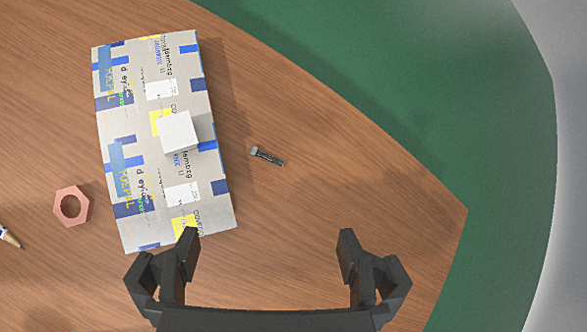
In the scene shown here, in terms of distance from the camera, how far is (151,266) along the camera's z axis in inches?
4.69

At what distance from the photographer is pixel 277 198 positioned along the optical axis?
31.6 centimetres

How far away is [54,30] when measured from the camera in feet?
0.692

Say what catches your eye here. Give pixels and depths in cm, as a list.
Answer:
- nut (63, 206): 20.6 cm
- bolt (264, 156): 30.3 cm
- cube (176, 133): 21.3 cm
- box (136, 149): 22.4 cm

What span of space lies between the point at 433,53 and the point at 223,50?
5.509ft

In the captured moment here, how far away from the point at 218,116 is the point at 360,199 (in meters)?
0.212

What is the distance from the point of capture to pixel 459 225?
0.471 meters

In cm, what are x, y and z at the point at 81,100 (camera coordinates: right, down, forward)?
(-22.5, -7.3, 22.8)

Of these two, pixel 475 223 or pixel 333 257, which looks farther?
pixel 475 223

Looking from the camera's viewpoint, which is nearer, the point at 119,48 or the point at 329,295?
the point at 119,48

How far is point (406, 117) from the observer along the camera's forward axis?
4.418 ft

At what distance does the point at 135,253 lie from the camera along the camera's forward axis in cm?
24.5

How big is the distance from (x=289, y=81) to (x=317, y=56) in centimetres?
89.7

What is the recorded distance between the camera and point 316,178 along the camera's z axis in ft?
1.110

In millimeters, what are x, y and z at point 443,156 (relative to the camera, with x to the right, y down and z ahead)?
(890, -56, 1470)

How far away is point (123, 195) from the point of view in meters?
0.216

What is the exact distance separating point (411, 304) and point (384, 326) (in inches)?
2.52
